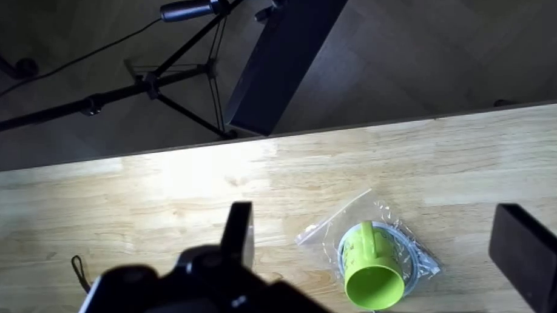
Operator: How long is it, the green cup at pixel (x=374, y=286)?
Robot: It's about 13.1 centimeters long.
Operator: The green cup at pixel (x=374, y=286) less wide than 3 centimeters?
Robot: No.
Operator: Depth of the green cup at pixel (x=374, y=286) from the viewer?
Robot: Roughly 69.6 centimeters from the viewpoint.
